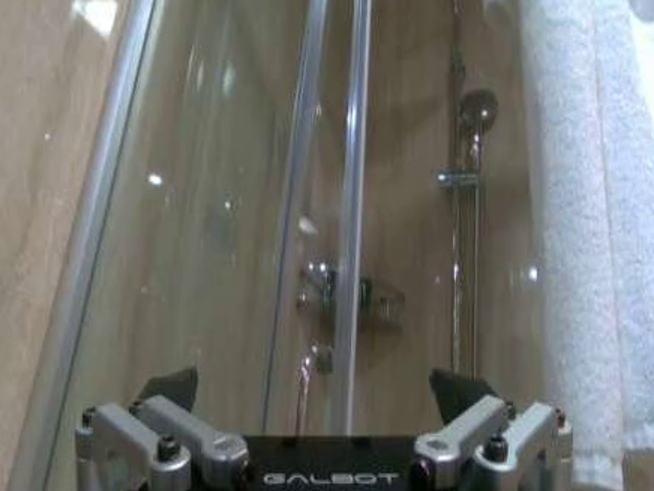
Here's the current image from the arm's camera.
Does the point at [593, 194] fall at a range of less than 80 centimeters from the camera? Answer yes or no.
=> Yes
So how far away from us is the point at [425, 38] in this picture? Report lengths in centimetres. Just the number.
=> 162.5
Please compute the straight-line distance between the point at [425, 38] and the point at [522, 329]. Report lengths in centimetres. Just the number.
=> 79.3
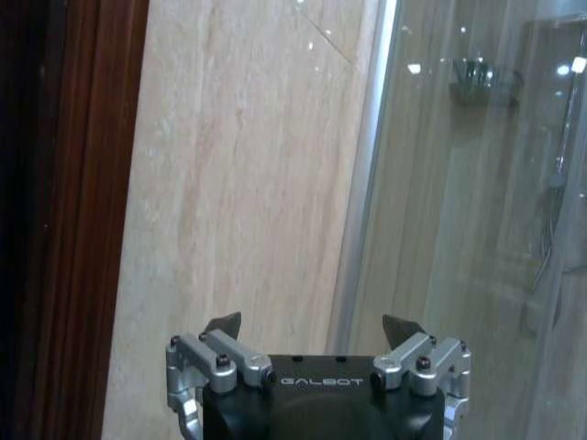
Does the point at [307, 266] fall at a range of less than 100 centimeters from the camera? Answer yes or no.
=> Yes
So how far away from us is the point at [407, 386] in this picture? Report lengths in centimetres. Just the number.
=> 12.4
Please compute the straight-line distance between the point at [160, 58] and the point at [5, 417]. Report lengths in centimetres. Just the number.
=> 32.6
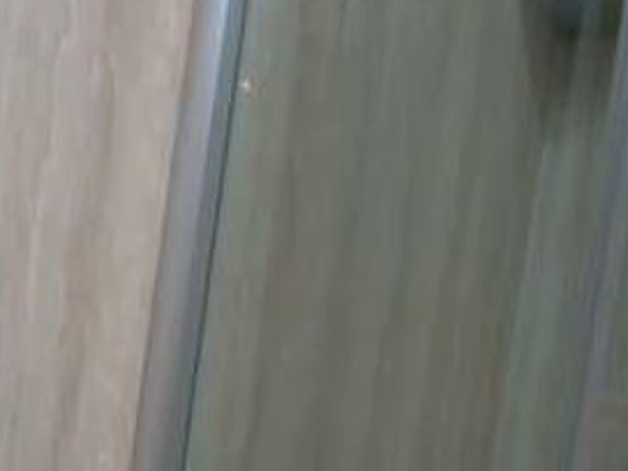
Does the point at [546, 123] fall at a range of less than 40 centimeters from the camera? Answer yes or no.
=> No
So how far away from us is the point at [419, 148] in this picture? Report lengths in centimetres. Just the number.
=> 59.2
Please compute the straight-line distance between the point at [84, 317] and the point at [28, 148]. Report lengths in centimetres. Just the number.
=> 11.6
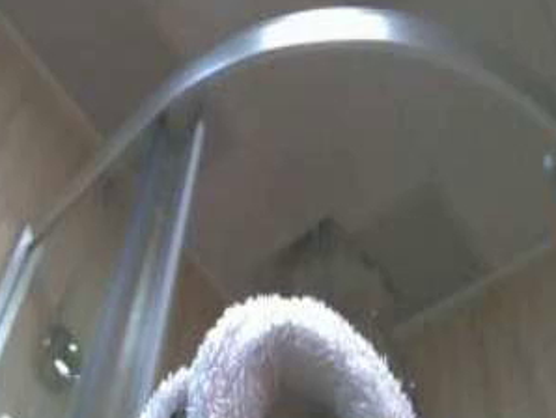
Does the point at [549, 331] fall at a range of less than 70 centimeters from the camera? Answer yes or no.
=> No
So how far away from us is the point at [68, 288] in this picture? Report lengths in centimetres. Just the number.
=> 109.2
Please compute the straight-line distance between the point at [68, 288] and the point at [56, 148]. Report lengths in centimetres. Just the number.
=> 31.0
